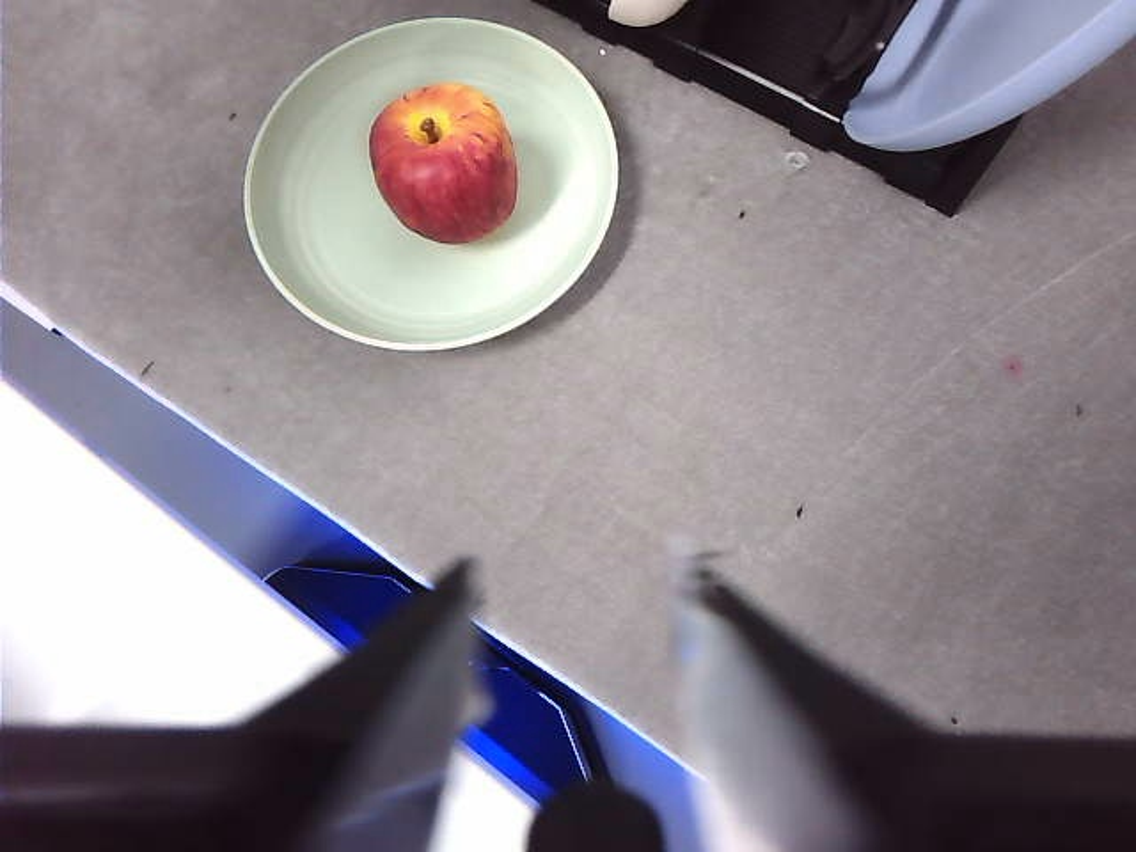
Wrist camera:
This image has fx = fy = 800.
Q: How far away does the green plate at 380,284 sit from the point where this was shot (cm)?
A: About 42.9 cm
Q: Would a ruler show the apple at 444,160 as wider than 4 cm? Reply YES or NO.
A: YES
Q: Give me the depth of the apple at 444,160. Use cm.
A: About 37.3 cm
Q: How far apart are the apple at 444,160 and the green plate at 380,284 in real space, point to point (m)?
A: About 0.086 m
